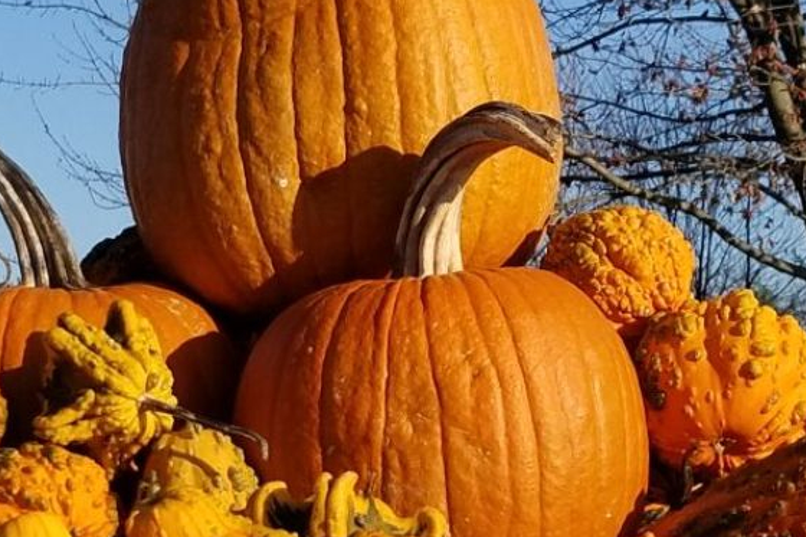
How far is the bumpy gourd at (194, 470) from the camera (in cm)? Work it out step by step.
Opposite edges: (141, 479), (258, 479)
Physical span ≈ 19.0 cm
Span in the image = 258 - 141 = 117 px
Focal length ≈ 1580 px
Distance = focal length · physical span / span in the image = 1580 · 19.0 / 117 = 256.6 cm
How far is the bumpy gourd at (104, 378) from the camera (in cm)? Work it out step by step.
Opposite edges: (114, 303), (114, 476)
Physical span ≈ 28.5 cm
Span in the image = 476 - 303 = 173 px
Distance = focal length · physical span / span in the image = 1580 · 28.5 / 173 = 260.3 cm
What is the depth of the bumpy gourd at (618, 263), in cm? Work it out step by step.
Opposite edges: (568, 216), (678, 310)
Physical span ≈ 28.9 cm
Span in the image = √((678 - 568)² + (310 - 216)²) = 145 px
Distance = focal length · physical span / span in the image = 1580 · 28.9 / 145 = 314.9 cm
